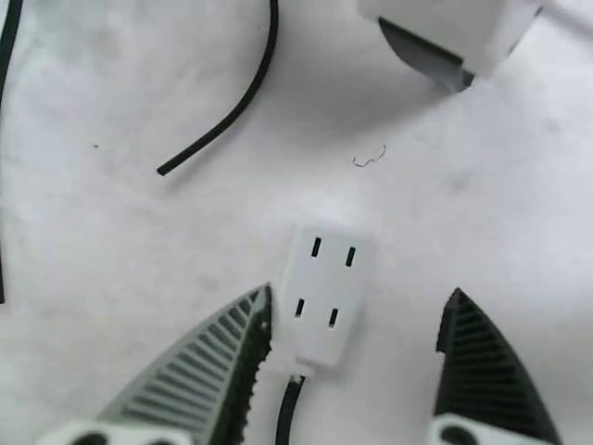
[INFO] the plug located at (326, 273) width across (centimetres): 3.1
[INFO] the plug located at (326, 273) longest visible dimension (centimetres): 5.5
